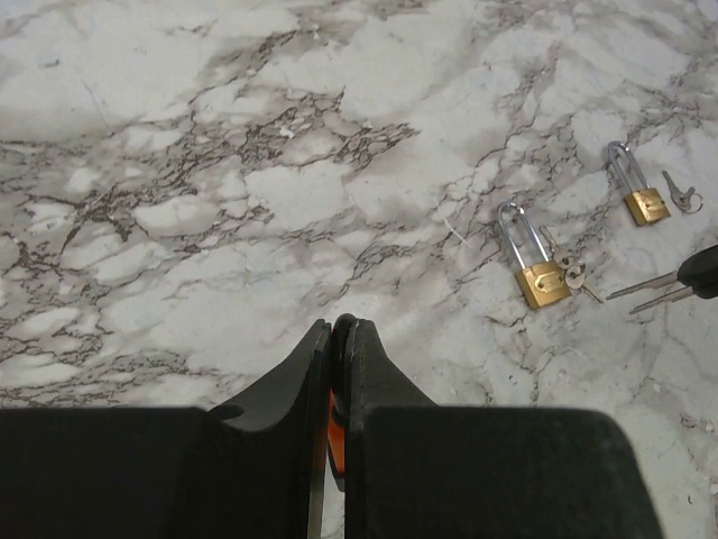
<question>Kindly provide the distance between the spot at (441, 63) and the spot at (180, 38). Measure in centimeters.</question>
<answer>18.4</answer>
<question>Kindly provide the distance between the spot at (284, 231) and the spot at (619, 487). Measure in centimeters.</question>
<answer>22.3</answer>
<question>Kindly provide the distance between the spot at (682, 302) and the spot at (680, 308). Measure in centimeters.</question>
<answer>0.6</answer>
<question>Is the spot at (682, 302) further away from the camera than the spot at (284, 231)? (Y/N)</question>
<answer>Y.</answer>
